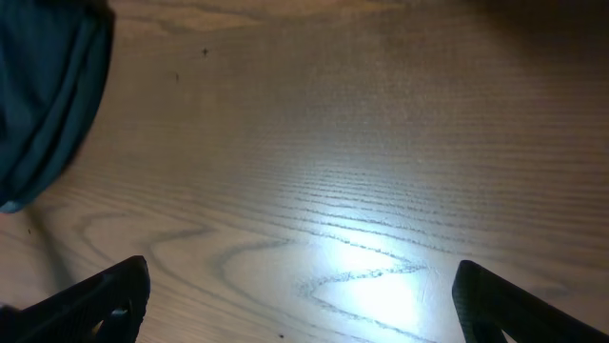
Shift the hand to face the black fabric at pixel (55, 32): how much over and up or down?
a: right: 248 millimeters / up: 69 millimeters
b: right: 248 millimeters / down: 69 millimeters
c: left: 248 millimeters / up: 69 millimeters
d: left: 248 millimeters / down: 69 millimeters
c: left: 248 millimeters / up: 69 millimeters
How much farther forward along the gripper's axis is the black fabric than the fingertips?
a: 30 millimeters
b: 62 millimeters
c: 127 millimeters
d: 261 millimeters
d: 261 millimeters
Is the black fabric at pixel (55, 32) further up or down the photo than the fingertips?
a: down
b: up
b: up
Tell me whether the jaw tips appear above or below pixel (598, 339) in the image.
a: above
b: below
a: above
